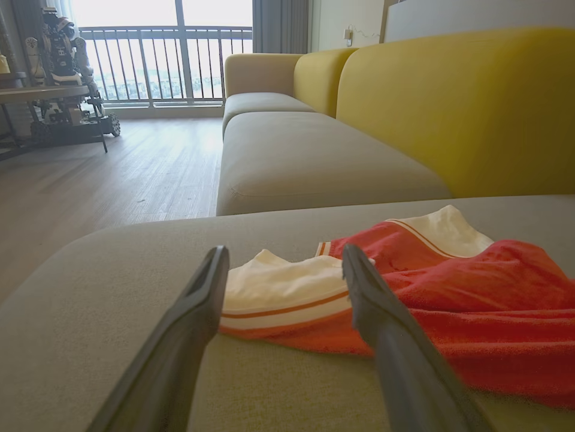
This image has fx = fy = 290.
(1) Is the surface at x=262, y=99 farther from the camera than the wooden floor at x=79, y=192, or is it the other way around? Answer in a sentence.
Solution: Comparing the wooden floor at x=79, y=192 and the surface at x=262, y=99, the more distant object is the surface at x=262, y=99.
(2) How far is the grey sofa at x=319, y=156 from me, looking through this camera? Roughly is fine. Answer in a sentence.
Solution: In camera coordinates, the grey sofa at x=319, y=156 has a depth of 79 cm.
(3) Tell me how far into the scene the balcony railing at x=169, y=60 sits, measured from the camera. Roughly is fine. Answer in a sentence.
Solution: Relative to the camera, the balcony railing at x=169, y=60 sits at a depth of 352 cm.
